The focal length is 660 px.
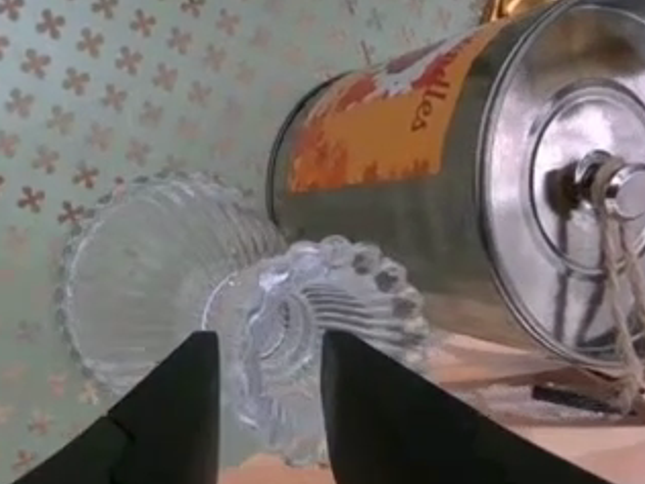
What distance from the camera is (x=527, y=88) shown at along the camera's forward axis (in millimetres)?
126

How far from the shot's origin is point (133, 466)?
6.1cm

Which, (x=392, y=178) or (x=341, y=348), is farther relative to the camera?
(x=392, y=178)

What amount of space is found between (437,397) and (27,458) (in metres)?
0.134

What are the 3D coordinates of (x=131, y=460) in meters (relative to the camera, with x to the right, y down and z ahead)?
(-0.019, 0.021, 0.062)

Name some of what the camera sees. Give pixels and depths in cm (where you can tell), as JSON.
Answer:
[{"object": "silvery metal tin", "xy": [537, 133], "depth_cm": 12.9}, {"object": "clear glass holder", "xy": [239, 305]}]

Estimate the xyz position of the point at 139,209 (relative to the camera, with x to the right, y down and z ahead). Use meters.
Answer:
(-0.053, -0.009, 0.185)

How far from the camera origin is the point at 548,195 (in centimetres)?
13.3

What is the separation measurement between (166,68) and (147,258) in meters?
0.057

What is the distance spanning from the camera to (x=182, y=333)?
189mm

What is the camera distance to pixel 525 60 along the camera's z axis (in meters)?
0.124

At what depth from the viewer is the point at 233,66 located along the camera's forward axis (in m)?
0.205

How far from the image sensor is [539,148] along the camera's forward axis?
0.130 m

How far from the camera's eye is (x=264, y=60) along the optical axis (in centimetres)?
21.2

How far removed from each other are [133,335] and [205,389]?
0.360 feet

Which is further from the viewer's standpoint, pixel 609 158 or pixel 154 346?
pixel 154 346

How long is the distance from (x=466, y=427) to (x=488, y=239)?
0.187 ft

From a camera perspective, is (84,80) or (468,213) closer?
(468,213)
